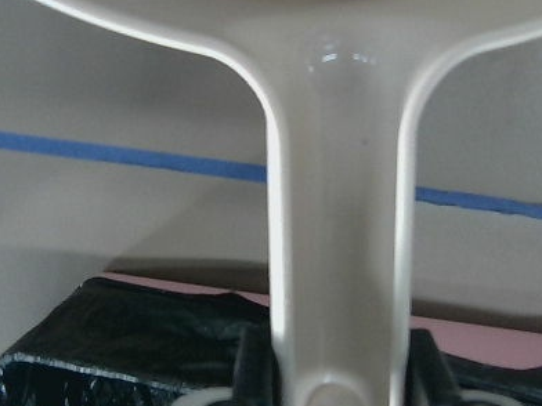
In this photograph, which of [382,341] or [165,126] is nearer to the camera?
[382,341]

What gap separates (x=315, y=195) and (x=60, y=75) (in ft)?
0.783

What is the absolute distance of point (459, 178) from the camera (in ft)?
1.114

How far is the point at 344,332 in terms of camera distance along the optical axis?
0.477 feet

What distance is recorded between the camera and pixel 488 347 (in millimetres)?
350

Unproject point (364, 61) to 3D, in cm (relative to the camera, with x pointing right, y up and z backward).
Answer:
(2.1, 3.1, -14.2)

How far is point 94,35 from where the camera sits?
0.333m

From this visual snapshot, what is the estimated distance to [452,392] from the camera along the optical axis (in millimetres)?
121

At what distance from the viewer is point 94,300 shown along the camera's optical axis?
0.349 meters

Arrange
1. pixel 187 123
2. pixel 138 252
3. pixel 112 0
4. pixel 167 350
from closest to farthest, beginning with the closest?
pixel 112 0 < pixel 167 350 < pixel 187 123 < pixel 138 252

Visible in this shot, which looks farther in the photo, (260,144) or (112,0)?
(260,144)

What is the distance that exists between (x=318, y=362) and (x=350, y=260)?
0.084 ft

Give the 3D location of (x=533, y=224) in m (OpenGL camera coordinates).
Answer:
(0.142, -0.012, -0.343)

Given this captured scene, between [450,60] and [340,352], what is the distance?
0.070m

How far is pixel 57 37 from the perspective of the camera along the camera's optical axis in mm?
333

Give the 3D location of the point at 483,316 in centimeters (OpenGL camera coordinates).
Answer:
(12.2, -6.6, -36.3)

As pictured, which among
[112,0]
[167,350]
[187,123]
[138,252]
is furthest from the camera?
[138,252]

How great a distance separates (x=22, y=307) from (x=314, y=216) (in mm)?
294

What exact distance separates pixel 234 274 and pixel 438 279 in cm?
11.7

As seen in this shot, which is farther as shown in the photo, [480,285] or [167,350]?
[480,285]

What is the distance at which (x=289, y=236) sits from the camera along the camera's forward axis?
14.4 cm

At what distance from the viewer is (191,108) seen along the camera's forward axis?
34.1 centimetres

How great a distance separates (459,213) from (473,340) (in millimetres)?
73
